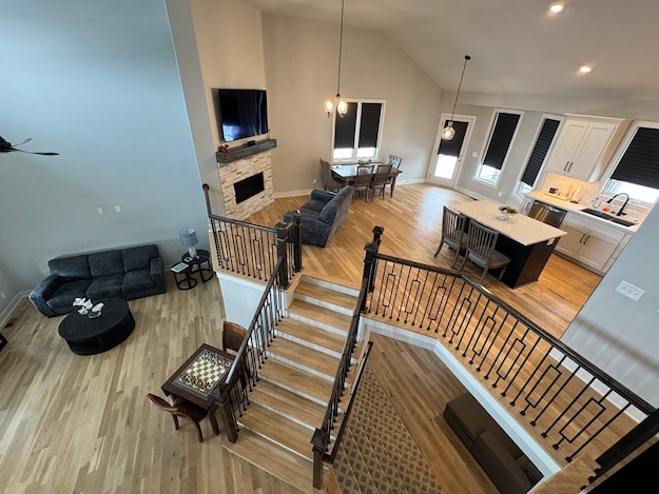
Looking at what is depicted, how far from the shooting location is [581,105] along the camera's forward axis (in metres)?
5.29

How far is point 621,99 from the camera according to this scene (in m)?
4.75

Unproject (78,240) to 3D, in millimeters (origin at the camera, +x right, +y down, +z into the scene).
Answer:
(-5046, -130, 5536)

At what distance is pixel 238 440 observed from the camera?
348 cm

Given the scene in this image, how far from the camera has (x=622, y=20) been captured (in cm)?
327

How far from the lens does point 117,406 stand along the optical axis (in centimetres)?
391

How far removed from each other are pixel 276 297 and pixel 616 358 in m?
3.77

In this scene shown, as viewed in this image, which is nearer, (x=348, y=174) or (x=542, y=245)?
(x=542, y=245)

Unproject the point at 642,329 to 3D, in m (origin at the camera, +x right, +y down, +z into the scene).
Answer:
(2.86, 0.75, 2.46)

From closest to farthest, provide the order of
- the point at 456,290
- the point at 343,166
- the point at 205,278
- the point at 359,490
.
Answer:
1. the point at 359,490
2. the point at 456,290
3. the point at 205,278
4. the point at 343,166

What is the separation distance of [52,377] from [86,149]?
3.82 meters

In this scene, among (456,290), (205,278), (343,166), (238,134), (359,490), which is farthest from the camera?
(343,166)

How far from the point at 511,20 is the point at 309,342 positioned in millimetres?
5719

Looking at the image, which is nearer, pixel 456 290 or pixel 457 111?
pixel 456 290

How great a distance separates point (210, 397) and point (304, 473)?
1434 mm

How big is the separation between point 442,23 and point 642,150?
416 cm

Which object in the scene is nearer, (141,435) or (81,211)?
(141,435)

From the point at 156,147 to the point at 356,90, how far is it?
488 cm

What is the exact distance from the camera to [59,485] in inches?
124

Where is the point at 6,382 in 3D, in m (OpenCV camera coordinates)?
(-4.81, 2.03, 4.13)

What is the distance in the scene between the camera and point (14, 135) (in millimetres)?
4480

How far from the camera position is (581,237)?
4967 millimetres

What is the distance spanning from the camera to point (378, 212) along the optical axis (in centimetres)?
677
